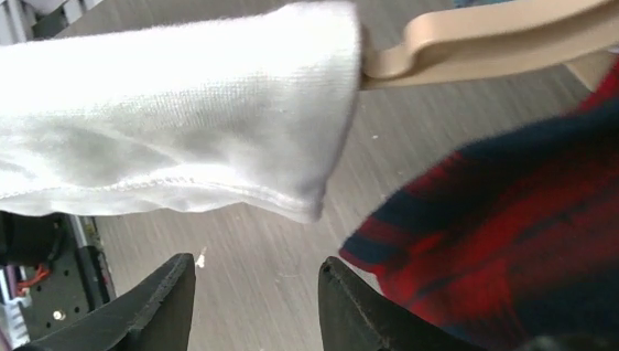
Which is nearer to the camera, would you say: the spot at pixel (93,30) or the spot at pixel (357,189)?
The spot at pixel (357,189) is closest.
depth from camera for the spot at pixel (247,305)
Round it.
Somewhere near 16 inches.
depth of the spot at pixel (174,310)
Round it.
About 4 inches.
